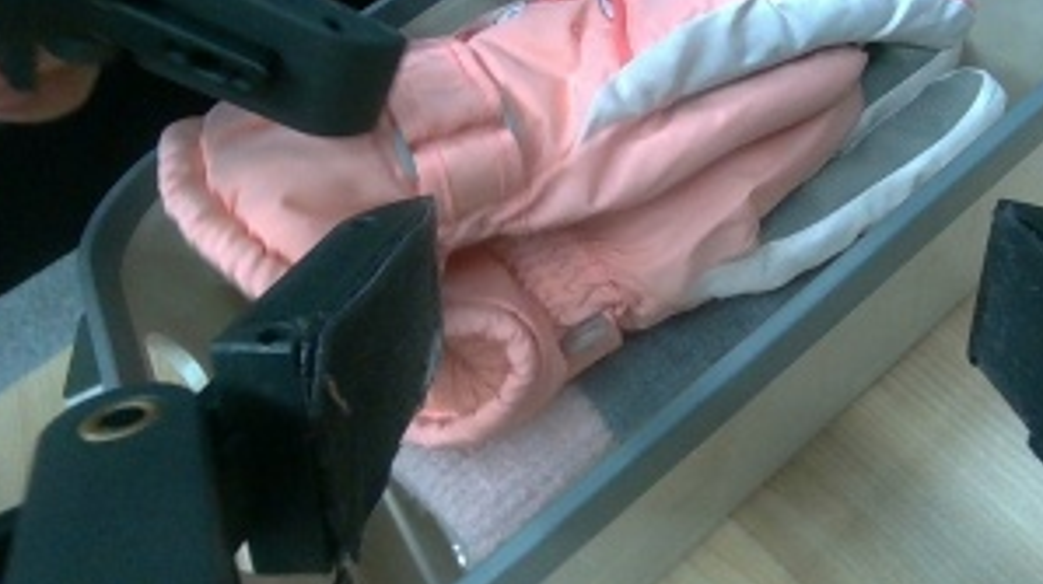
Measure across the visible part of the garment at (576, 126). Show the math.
Real size ≈ 8.4 cm
Edges: (527, 3), (654, 321)
Size in the image = √((654 - 527)² + (321 - 3)²) = 342 px
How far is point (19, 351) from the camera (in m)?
1.20
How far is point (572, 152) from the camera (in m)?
0.16
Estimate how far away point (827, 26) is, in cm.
17.9
